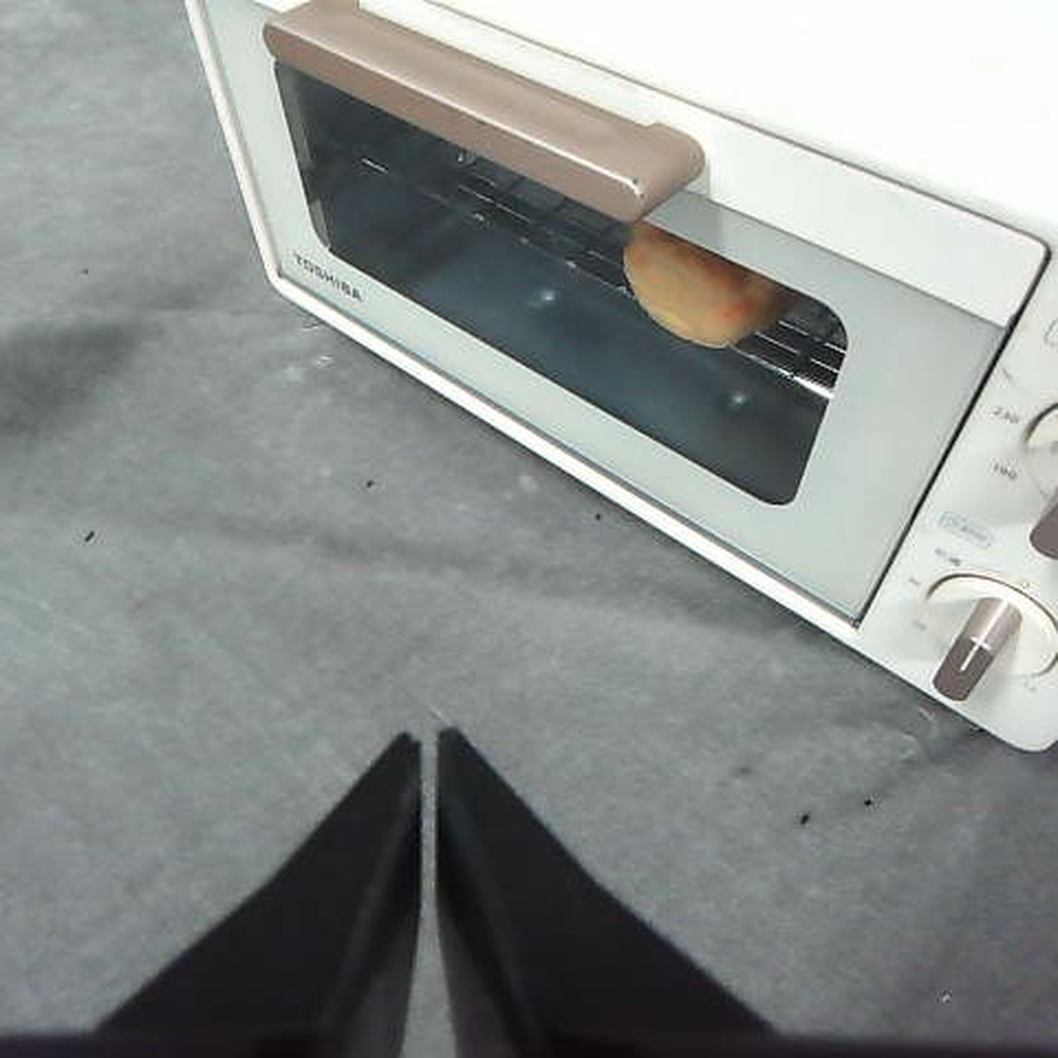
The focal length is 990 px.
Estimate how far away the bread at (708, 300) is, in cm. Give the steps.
Real size ~ 4.9 cm
Edge pixels: (625, 262), (766, 328)
Size in the image = sqrt((766 - 625)**2 + (328 - 262)**2) = 156 px
Distance from the camera = focal length * real size / size in the image = 990 * 4.9 / 156 = 31.1 cm
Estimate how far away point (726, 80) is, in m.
0.239
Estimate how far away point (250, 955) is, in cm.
7.5
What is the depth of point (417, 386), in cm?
46.9
